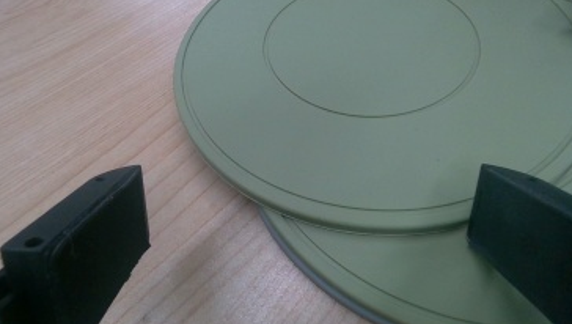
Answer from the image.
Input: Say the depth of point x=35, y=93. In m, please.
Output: Somewhere near 0.162 m.
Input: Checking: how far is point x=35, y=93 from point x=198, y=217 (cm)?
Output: Straight line: 11.5 cm.
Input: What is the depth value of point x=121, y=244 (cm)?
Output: About 7.3 cm.
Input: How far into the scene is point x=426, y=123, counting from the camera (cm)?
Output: Close to 10.5 cm.
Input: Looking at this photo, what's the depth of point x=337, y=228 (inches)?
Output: Estimated at 4.2 in.
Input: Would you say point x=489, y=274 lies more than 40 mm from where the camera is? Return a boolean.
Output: true
